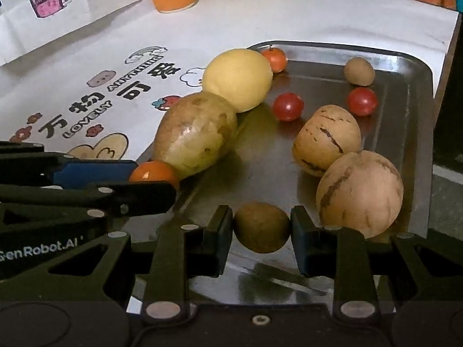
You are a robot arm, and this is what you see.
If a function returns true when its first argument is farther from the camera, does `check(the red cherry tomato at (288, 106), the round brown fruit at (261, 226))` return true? Yes
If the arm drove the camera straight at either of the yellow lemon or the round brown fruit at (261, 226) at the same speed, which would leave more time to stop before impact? The yellow lemon
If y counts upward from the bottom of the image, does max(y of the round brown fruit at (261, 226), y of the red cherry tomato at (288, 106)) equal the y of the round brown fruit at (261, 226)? No
